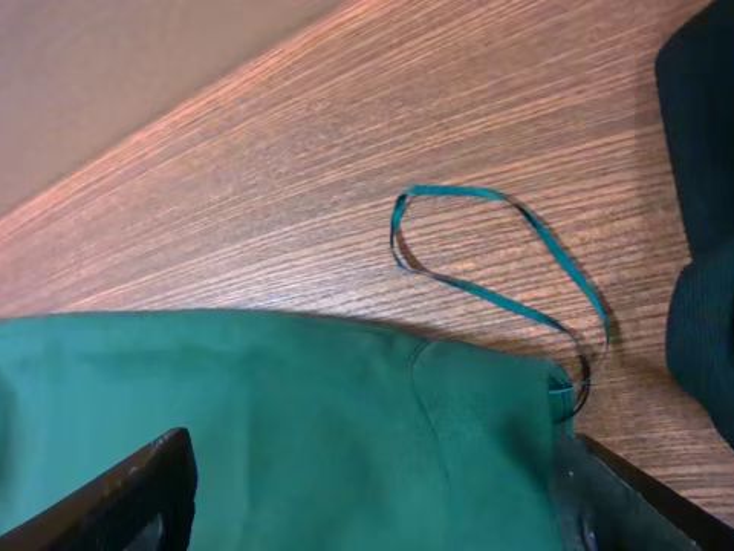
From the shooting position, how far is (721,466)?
12.5cm

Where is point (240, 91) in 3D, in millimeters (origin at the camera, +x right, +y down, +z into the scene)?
(-66, -97, 262)

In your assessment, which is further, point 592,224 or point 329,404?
point 329,404

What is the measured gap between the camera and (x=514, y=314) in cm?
16.2

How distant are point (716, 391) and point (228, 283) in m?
0.20

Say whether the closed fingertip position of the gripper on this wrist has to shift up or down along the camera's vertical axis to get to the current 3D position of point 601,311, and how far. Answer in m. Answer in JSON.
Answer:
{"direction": "up", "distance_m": 0.024}

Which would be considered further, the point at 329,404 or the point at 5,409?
the point at 5,409

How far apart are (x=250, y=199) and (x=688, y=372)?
0.19 meters

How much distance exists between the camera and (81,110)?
0.28 meters

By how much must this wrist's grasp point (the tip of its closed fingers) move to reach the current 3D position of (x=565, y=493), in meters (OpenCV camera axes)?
(0.033, 0.006, -0.005)

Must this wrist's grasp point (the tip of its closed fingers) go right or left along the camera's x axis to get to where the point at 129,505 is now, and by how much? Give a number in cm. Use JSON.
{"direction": "left", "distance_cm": 3.7}

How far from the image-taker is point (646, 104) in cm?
15.3

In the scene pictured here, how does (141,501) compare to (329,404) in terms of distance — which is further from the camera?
(329,404)

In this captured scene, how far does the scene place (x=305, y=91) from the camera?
0.775ft

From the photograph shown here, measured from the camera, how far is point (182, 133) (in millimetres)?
282

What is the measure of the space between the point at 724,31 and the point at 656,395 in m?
0.10

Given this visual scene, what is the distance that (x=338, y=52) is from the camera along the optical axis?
22.9 cm

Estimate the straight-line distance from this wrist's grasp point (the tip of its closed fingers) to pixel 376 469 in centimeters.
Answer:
8.9

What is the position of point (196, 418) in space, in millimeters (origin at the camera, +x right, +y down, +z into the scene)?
(-78, 66, 231)

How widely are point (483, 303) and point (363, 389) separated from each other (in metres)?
0.05

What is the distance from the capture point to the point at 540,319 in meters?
0.16

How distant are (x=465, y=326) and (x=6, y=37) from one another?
0.24m

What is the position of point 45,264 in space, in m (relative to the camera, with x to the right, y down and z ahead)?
(-0.214, -0.008, 0.336)

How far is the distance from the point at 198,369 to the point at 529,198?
0.17 metres

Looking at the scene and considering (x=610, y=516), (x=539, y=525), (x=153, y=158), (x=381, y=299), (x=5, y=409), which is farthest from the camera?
(x=5, y=409)

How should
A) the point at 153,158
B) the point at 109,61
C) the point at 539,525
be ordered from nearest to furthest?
1. the point at 539,525
2. the point at 109,61
3. the point at 153,158

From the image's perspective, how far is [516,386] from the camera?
0.473 ft
